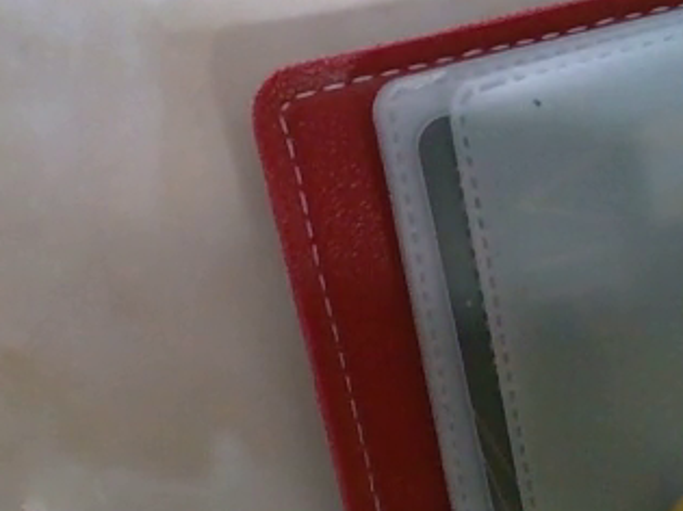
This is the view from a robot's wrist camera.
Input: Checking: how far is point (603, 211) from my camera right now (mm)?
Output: Approximately 90 millimetres
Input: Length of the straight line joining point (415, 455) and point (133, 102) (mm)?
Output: Approximately 50 millimetres
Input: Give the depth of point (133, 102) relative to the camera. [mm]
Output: Approximately 95 millimetres
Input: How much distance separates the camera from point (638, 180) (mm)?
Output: Approximately 90 millimetres
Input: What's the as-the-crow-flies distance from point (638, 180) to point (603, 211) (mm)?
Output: Approximately 5 millimetres
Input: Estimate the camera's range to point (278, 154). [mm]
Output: Approximately 90 millimetres
